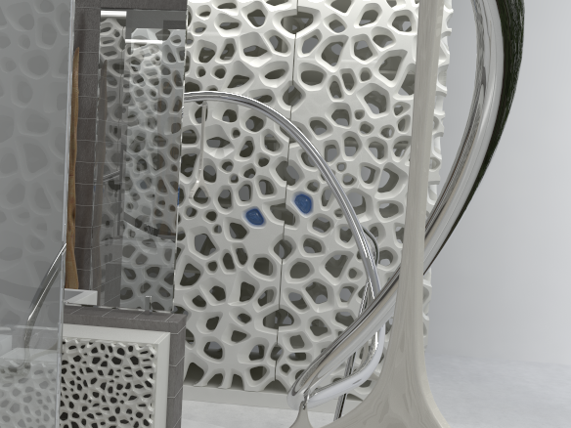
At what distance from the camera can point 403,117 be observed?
578 cm

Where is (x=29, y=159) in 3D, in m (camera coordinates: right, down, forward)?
(-0.52, -0.11, 1.72)

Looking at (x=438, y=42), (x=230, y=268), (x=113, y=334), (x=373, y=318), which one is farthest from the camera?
(x=230, y=268)

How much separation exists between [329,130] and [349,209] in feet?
4.28

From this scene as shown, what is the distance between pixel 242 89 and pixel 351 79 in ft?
3.31

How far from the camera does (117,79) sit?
360cm

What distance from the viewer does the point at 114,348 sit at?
3.26m

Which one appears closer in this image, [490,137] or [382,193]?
[490,137]

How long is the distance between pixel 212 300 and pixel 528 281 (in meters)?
3.40

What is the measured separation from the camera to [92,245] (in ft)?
11.9

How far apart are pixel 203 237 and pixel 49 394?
20.5 feet

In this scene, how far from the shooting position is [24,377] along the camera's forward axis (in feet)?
5.78

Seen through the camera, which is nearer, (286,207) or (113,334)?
(113,334)

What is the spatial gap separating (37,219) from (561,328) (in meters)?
6.98

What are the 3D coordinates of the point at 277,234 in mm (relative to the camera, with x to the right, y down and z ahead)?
(-58, 136, 5846)

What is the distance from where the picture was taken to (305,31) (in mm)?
5781

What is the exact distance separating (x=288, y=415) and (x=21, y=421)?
414cm

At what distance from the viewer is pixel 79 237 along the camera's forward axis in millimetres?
3645

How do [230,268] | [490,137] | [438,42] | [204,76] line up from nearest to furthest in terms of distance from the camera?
1. [438,42]
2. [490,137]
3. [204,76]
4. [230,268]

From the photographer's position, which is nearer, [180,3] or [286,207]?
[180,3]

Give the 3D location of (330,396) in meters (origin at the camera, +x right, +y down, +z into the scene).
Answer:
(0.18, 0.71, 3.36)

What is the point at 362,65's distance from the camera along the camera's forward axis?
227 inches

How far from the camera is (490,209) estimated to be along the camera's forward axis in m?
7.99
